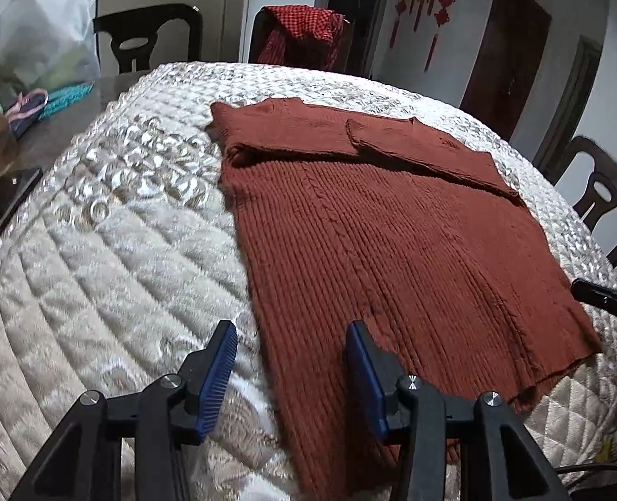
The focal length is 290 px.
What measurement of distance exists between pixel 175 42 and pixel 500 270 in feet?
2.907

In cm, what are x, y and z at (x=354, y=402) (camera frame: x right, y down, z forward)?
(2.1, 6.5, 11.0)

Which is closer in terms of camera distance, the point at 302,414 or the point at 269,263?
the point at 302,414

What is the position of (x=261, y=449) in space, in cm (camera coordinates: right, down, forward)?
(-1.8, 8.1, 9.4)

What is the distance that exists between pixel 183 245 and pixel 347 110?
0.321 m

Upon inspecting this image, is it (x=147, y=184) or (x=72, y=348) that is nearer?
(x=72, y=348)

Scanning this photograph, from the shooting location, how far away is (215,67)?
19.69 inches

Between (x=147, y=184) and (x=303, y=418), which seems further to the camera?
(x=147, y=184)

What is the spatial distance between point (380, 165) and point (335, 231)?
0.120 m

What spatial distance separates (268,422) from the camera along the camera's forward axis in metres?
0.103

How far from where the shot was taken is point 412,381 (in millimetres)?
76

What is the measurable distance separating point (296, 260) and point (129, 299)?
94mm

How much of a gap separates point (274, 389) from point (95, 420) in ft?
0.255

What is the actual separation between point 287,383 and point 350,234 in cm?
10.1

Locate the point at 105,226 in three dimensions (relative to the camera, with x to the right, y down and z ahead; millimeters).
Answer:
(-136, -17, 156)

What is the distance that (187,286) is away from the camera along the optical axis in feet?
0.464

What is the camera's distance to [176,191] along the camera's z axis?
191mm

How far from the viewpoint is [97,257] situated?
13.9cm

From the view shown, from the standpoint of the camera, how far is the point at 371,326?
5.42 inches

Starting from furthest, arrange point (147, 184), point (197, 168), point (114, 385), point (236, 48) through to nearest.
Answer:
point (236, 48), point (197, 168), point (147, 184), point (114, 385)

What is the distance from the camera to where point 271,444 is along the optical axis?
0.097 meters

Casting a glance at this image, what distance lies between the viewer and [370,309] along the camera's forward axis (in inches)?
5.71

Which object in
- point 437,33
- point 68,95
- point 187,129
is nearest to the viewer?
point 187,129
